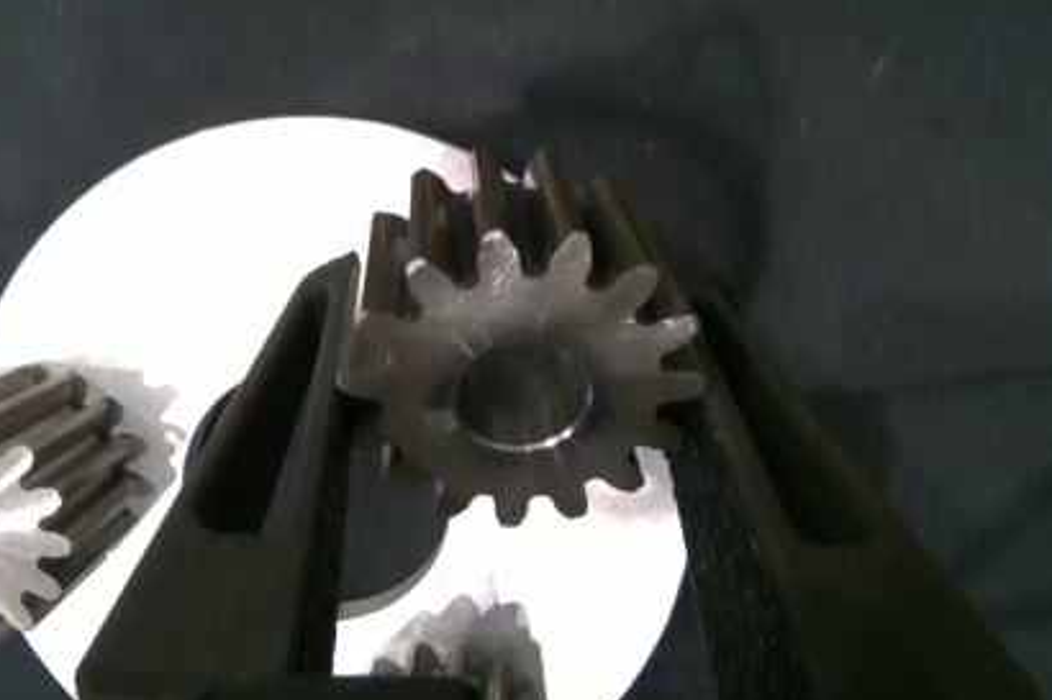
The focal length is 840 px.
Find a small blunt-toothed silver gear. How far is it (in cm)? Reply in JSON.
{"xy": [509, 367], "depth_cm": 9.6}
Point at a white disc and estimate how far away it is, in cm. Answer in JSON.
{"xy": [155, 283], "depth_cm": 15.0}
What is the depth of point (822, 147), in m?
0.141
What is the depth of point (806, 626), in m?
0.070
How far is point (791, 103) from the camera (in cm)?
14.0
